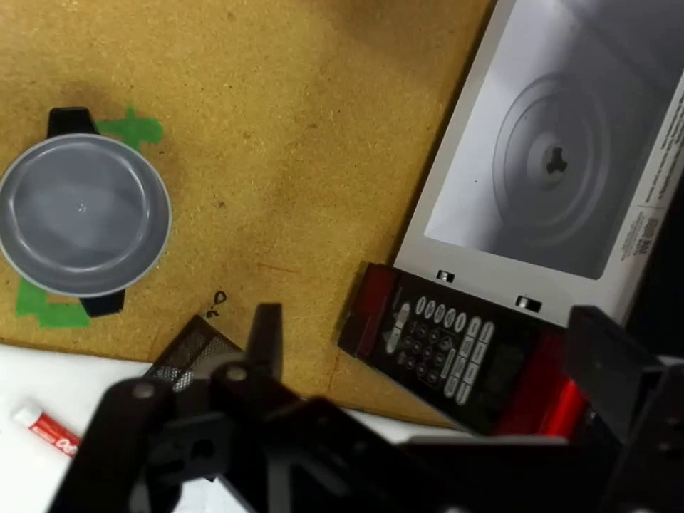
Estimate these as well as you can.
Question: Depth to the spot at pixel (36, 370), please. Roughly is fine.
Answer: ~17 in

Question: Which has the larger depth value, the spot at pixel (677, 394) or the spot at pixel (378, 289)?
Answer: the spot at pixel (378, 289)

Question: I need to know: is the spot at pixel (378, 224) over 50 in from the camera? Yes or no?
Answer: no

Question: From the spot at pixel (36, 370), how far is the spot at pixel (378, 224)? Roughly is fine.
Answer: ~15 in

